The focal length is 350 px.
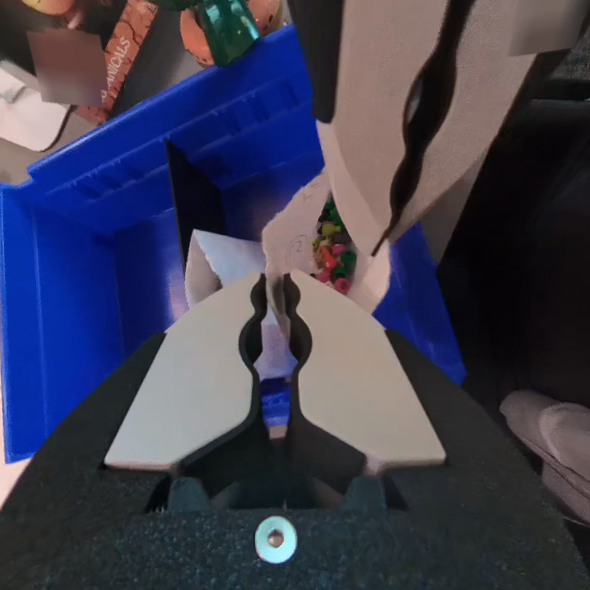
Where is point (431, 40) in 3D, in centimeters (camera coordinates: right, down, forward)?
(3.5, -6.6, 9.3)

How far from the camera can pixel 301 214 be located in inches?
5.44

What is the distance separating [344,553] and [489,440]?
38 mm

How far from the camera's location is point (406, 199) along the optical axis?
12.4 cm

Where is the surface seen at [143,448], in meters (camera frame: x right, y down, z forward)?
(-0.029, 0.029, 0.064)

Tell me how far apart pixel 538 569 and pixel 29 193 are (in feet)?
1.168

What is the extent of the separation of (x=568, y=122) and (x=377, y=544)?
436mm

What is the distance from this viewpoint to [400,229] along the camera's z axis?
0.428 feet

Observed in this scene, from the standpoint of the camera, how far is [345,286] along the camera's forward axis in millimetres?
145

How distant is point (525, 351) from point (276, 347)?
0.736 ft

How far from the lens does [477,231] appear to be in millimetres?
363

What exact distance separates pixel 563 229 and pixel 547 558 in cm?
31.2

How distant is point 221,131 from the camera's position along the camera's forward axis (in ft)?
0.829

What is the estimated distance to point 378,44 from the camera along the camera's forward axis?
0.091 meters

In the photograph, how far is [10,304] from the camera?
246mm

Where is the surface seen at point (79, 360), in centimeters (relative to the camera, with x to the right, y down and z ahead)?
(-18.3, 5.6, 28.1)

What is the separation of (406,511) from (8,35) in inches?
16.23

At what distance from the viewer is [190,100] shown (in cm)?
22.4
